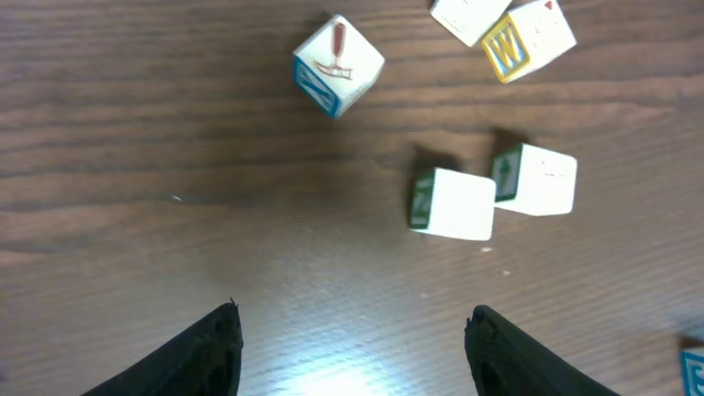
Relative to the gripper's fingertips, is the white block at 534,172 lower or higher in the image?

higher

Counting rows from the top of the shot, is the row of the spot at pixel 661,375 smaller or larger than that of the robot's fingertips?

larger

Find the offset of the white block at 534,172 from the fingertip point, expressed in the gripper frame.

right by 9.1 cm, up by 0.6 cm, forward by 9.6 cm

